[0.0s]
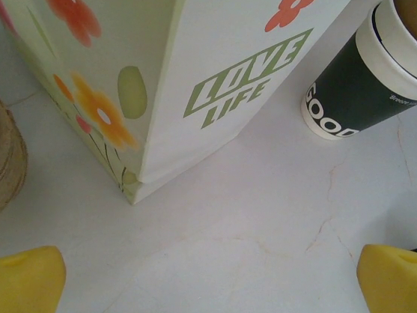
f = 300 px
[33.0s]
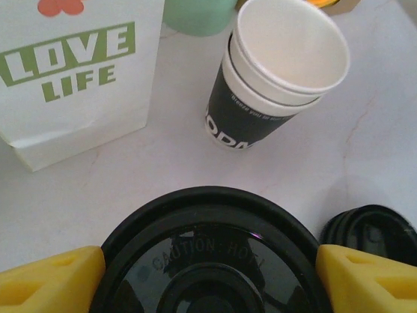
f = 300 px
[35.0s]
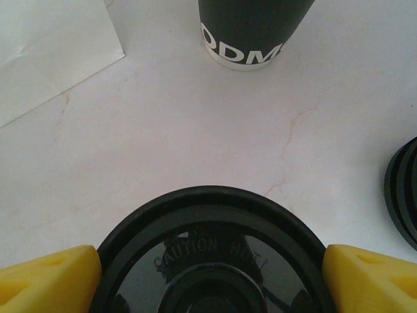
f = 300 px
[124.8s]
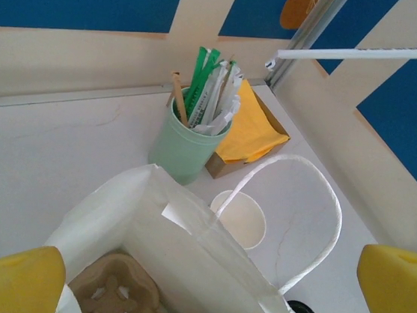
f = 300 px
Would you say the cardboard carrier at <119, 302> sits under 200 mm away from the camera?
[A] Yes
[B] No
B

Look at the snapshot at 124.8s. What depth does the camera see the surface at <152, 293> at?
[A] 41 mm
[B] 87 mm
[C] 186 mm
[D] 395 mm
D

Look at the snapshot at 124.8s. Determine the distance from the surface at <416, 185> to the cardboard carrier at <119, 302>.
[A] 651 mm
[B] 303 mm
A

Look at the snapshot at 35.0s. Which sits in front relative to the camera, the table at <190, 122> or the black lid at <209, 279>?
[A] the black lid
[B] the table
A

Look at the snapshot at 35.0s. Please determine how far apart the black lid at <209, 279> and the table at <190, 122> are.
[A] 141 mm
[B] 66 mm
A

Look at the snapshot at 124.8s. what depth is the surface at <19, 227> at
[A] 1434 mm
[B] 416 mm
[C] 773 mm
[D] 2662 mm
B

